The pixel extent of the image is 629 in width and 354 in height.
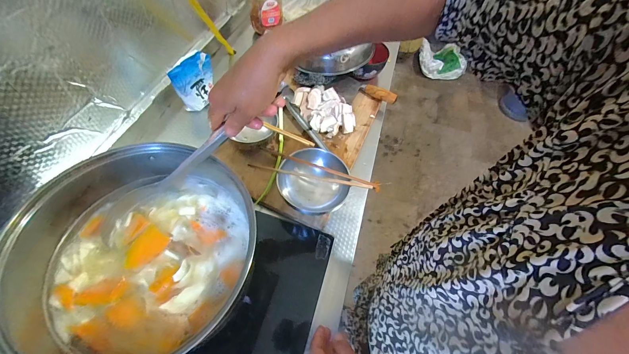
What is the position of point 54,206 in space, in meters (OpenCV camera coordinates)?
(-0.359, 0.041, 0.370)

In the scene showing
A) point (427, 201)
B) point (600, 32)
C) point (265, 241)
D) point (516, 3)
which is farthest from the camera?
point (427, 201)

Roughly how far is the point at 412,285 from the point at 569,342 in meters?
0.150

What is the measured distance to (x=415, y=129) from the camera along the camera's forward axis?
1.925 meters

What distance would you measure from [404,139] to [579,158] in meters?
1.729

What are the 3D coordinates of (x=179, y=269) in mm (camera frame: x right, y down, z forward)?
(-196, 135, 390)

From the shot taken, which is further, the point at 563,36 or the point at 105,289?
the point at 105,289

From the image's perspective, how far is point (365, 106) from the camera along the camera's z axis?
2.574 feet

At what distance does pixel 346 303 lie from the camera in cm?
124.0

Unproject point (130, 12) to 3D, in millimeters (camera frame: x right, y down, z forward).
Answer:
(-391, -349, 567)

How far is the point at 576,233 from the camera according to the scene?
16.9 centimetres

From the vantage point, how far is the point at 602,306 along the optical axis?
14.2 centimetres

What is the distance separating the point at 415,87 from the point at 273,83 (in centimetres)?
214.3

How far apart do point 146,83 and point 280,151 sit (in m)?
0.374

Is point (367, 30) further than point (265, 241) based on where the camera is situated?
No

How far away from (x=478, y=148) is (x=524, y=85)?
1952 millimetres

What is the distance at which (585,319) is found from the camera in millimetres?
146

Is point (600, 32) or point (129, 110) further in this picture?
point (129, 110)

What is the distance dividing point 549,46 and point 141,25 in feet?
2.403

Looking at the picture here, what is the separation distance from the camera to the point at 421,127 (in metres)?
1.944

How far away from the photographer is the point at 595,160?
184 mm

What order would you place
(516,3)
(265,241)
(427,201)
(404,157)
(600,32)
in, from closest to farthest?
(600,32) → (516,3) → (265,241) → (427,201) → (404,157)

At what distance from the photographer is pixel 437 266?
268 mm
